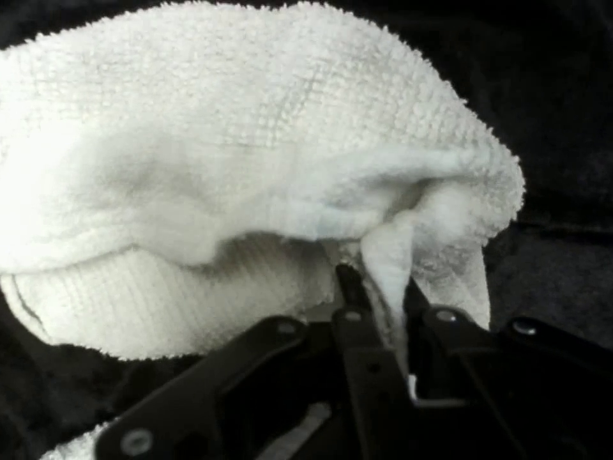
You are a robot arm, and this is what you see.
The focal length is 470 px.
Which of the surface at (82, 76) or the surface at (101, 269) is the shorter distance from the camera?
surface at (82, 76)
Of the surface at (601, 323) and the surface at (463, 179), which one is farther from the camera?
surface at (601, 323)
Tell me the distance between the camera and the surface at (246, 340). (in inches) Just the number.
4.5
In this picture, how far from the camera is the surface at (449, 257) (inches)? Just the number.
6.2
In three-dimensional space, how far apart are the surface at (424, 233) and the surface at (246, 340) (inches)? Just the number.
2.6
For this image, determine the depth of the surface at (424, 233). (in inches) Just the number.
5.8
